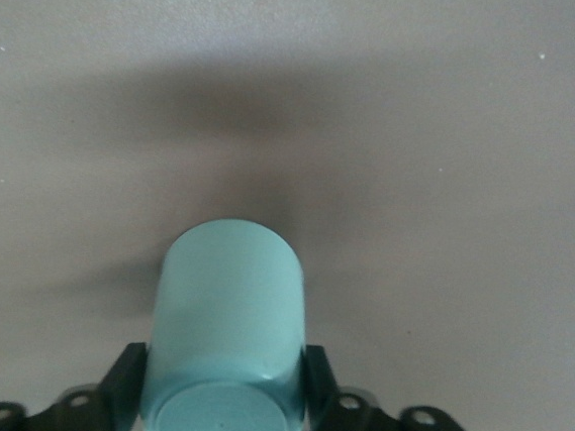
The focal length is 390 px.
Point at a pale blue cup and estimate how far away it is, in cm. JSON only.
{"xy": [223, 396], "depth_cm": 12.2}
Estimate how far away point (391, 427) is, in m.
0.108
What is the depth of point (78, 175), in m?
0.176
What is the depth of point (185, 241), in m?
0.180
